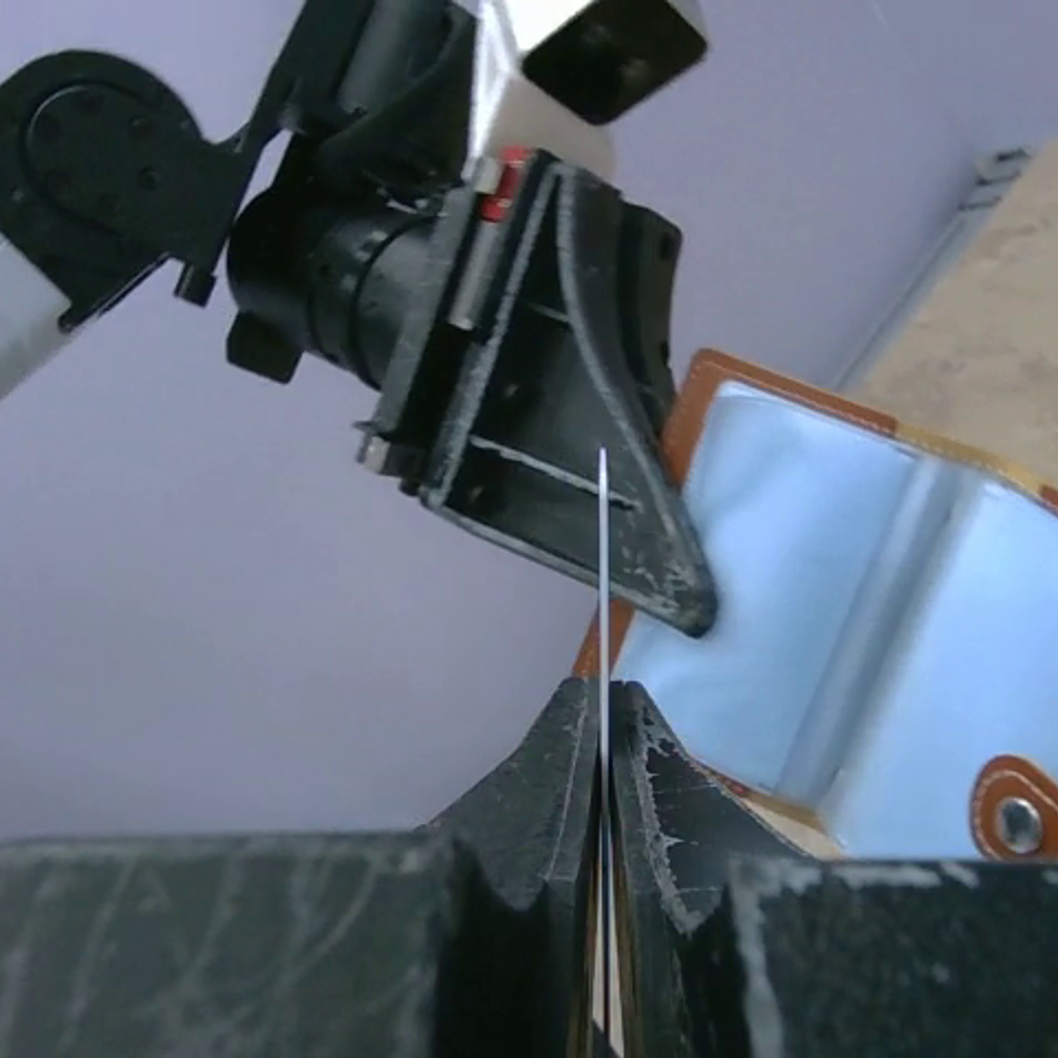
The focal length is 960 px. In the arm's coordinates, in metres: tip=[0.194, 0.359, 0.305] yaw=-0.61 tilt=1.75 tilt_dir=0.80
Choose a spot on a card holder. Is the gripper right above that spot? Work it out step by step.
Card holder: pixel (1012, 805)
Where the gripper would land: right of the image
Offset right in the image ≈ 0.035 m, after correcting for the viewing angle (in raw pixels, the point is left of the landing spot)
Offset up in the image ≈ 0.005 m
Image right, in the arm's axes = (cos(yaw), sin(yaw)) = (cos(-0.61), sin(-0.61)) = (0.820, -0.573)
Image up, in the arm's axes = (-sin(yaw), cos(yaw)) = (0.573, 0.820)
Move = offset right × image right + offset up × image up = 0.035 × (0.820, -0.573) + 0.005 × (0.573, 0.820) = (0.032, -0.016) m
Goal = tip + move = (0.194, 0.359) + (0.032, -0.016) = (0.226, 0.343) m
Length of the move = √(0.032² + (-0.016)²) = 0.036 m
Lined up (within 0.02 m)? 0.036 ≥ 0.02, so no
